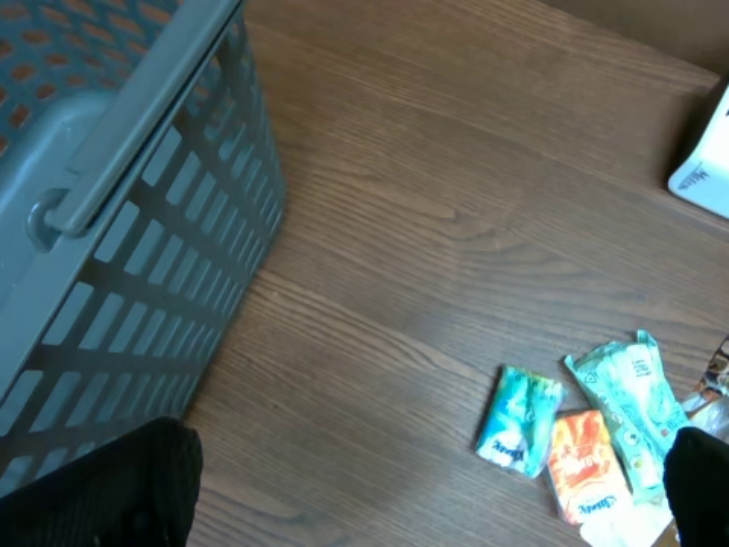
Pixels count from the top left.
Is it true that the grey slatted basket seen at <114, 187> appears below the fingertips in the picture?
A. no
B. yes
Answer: A. no
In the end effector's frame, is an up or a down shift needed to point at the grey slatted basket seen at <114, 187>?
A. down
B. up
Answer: B. up
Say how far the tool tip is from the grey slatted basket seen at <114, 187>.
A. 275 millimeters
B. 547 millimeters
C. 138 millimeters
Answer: C. 138 millimeters
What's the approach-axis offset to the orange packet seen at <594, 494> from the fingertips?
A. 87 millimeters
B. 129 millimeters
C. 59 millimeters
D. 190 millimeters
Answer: D. 190 millimeters
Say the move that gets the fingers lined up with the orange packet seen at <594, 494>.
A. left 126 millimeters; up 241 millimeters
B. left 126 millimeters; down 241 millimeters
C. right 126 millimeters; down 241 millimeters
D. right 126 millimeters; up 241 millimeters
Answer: C. right 126 millimeters; down 241 millimeters
